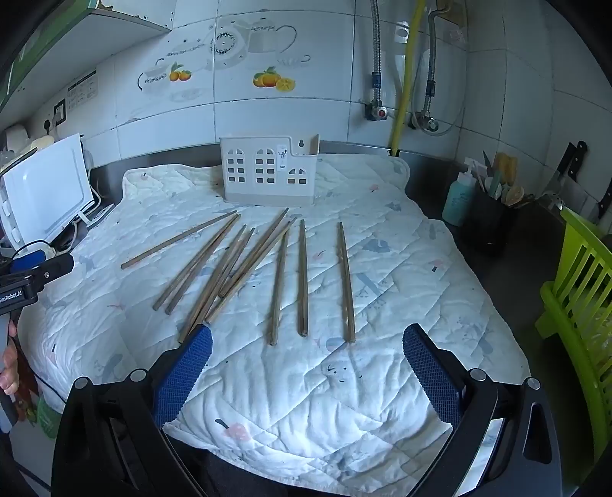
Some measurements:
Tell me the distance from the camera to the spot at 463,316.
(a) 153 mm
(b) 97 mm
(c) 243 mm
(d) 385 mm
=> (c)
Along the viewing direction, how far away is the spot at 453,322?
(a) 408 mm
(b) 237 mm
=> (b)
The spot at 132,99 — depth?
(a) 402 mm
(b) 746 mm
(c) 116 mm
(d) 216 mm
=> (a)
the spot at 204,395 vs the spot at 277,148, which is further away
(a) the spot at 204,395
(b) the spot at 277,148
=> (b)
